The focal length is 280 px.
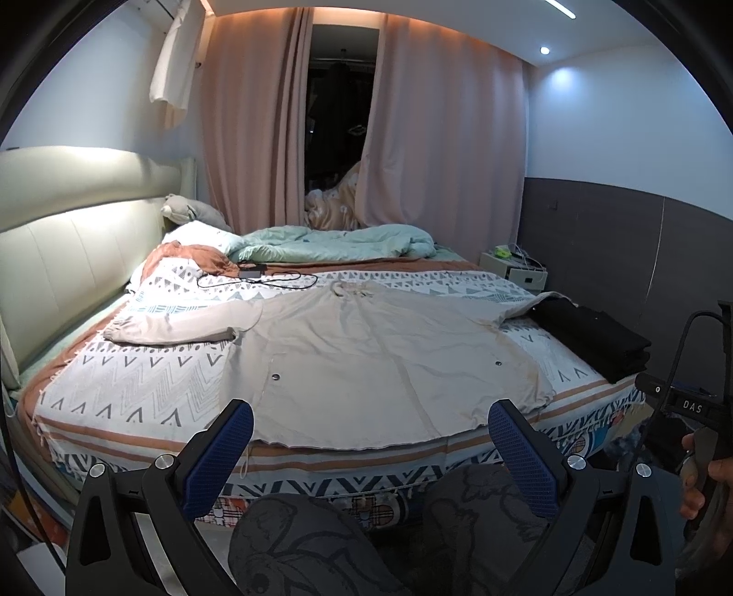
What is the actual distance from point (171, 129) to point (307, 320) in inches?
70.57

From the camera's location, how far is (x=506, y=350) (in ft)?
2.036

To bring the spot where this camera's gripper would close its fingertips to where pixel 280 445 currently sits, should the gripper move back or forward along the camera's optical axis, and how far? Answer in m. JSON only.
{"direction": "forward", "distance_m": 0.219}

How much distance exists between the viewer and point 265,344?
23.41 inches

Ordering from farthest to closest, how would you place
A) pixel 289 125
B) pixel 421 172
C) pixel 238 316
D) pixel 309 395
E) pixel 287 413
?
pixel 421 172 → pixel 289 125 → pixel 238 316 → pixel 309 395 → pixel 287 413

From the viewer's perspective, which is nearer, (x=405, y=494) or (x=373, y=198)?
(x=405, y=494)

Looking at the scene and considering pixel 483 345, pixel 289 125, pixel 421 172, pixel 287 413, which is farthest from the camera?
pixel 421 172

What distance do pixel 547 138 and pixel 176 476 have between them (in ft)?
8.727

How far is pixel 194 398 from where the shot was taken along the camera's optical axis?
0.405m

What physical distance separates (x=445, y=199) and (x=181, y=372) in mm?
1950

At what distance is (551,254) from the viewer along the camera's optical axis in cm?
179.7

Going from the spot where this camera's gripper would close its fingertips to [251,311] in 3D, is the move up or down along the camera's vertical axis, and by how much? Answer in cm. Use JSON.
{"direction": "up", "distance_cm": 5.4}

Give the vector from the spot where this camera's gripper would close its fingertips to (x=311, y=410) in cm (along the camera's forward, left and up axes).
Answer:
(28.3, 8.9, -10.7)

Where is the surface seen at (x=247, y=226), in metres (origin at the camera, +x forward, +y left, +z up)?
(1.753, 0.845, 0.635)

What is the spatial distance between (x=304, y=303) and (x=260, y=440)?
1.834ft

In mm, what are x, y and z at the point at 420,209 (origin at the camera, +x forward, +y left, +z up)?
(1842, -362, 757)

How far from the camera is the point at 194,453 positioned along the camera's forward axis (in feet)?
0.232

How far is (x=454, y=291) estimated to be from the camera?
41.55 inches

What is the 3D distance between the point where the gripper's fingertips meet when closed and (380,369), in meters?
0.401

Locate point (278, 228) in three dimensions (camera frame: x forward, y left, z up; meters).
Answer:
(1.572, 0.545, 0.542)

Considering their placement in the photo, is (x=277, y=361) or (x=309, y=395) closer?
(x=309, y=395)

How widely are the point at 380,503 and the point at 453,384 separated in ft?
0.849

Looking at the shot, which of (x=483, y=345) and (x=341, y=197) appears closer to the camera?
(x=483, y=345)

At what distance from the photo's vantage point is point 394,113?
152.8 cm

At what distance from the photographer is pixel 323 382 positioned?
0.480 metres

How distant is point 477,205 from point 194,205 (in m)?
1.941

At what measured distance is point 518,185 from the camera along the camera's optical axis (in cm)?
192.1
